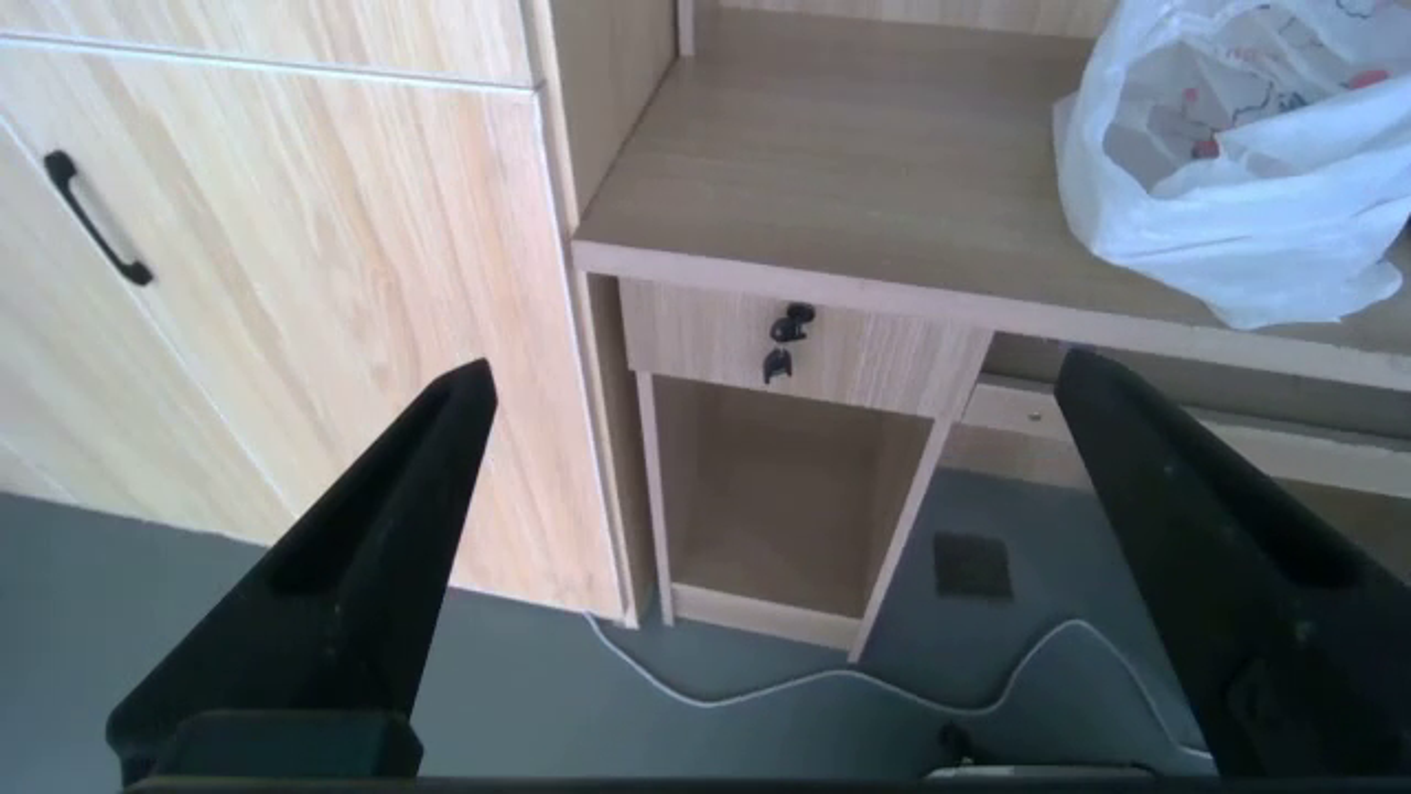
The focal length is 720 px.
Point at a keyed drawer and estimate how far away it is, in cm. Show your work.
Pixel: (878, 362)
Edge pixels: (625, 325), (955, 372)
Size in pixels = sqrt((955 - 625)**2 + (372 - 325)**2) = 333 px
Real size ~ 26.6 cm
Distance = focal length * real size / size in pixels = 720 * 26.6 / 333 = 57.5 cm
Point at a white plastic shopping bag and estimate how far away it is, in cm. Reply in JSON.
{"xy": [1275, 177], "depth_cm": 44.4}
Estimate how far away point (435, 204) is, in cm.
53.1
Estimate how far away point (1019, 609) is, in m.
1.058
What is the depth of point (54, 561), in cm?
115.1
